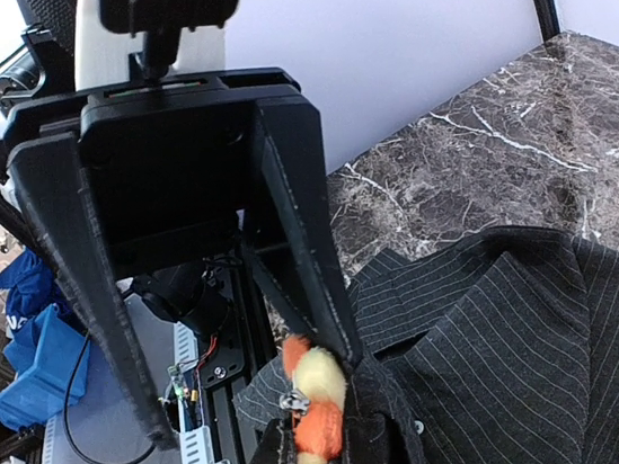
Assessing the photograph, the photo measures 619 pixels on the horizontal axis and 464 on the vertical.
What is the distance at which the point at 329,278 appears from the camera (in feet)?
0.311

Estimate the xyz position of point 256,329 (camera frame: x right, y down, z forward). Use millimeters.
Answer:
(-66, 120, 465)

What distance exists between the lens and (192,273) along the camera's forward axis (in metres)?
0.416

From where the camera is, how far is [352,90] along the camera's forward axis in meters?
0.573

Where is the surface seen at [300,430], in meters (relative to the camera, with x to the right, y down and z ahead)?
(-0.002, 0.045, 0.079)

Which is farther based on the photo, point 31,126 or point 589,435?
point 589,435

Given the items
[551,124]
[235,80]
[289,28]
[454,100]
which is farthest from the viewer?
[454,100]

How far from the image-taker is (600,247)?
0.269m

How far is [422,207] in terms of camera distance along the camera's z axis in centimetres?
46.0

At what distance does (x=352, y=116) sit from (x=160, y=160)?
20.62 inches

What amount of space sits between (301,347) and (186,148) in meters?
0.068

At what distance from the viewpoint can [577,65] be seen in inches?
18.66

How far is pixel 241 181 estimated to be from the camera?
13.3 cm

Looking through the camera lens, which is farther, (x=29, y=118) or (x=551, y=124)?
(x=551, y=124)

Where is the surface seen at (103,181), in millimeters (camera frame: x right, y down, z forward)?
(-62, -15, 105)

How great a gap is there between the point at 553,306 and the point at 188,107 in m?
0.292

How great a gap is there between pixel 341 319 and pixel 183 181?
0.222ft

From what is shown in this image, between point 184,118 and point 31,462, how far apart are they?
30.86 inches

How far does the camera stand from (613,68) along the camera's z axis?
42.9cm

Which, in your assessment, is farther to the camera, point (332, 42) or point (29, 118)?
point (332, 42)

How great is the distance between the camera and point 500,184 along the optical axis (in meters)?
0.419

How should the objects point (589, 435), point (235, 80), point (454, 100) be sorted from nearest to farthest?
point (235, 80) → point (589, 435) → point (454, 100)

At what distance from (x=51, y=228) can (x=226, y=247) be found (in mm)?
75
